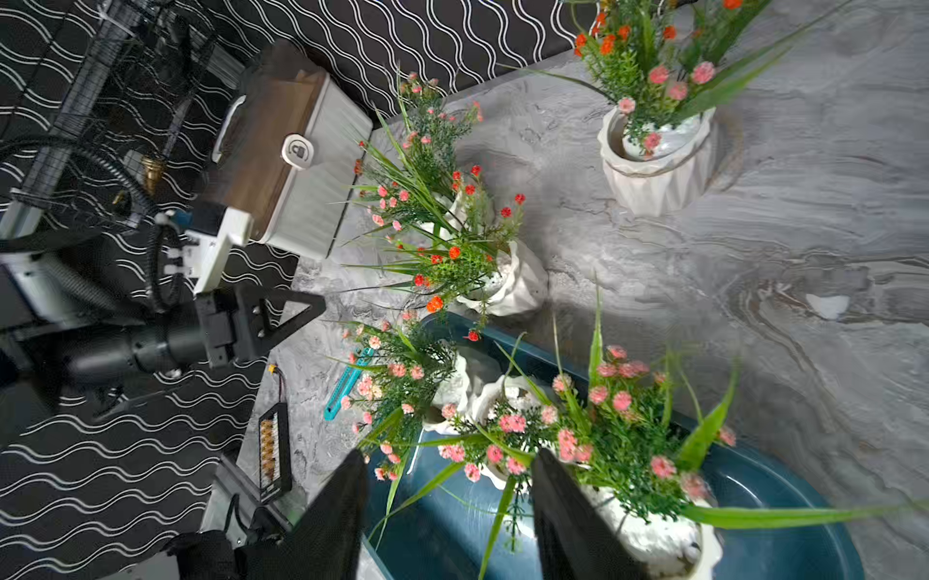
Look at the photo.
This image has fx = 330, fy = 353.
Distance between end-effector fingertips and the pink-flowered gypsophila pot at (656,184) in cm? 29.2
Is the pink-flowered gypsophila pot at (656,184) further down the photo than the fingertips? no
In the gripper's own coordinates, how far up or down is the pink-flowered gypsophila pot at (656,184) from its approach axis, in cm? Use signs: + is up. 3.4
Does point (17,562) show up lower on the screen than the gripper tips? yes
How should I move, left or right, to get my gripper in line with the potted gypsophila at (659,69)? right
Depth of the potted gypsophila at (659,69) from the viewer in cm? 19.9
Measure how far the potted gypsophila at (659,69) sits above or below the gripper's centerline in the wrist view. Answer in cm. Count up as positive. 10.9
